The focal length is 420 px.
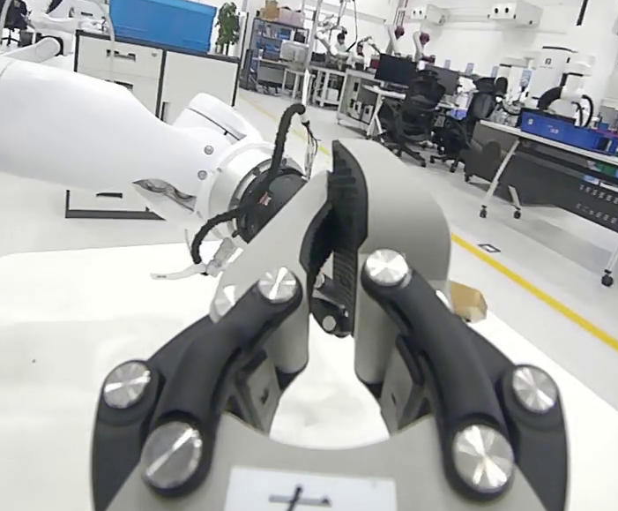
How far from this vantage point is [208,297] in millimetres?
525

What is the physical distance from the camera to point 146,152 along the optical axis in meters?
0.337

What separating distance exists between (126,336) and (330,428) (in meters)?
0.220

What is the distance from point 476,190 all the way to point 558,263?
1.319 metres

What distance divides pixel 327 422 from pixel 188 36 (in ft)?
6.095

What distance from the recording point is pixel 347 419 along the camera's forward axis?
15.65 inches

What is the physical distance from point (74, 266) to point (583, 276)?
2566mm

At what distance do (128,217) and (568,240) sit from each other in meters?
2.711

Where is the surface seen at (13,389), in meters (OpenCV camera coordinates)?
(-0.246, 0.112, 0.375)

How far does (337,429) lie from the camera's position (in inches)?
15.29

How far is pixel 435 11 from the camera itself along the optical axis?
5.819 metres

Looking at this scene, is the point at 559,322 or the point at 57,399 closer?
the point at 57,399

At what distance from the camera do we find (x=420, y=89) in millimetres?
3939

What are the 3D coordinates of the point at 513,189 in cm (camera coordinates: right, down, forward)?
(156.2, -49.3, 309.9)

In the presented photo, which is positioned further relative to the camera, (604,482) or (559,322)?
(559,322)

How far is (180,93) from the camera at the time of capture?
1.777 m

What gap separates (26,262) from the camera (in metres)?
0.536

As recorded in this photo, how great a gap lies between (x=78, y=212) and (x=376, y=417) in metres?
1.983

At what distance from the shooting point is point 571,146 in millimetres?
2386

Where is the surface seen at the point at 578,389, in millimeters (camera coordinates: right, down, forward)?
(293, 143, 476)
